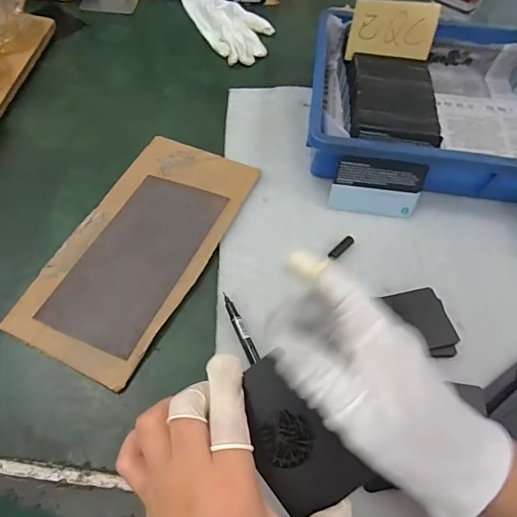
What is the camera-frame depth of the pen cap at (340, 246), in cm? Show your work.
Edges: (330, 259), (352, 236)
Real span across the line of sight ≈ 3.2 cm
Span in pixels = √((352 - 330)² + (259 - 236)²) = 32 px
Focal length ≈ 400 px
Distance from the camera = focal length × real span / span in pixels = 400 × 3.2 / 32 = 40.0 cm
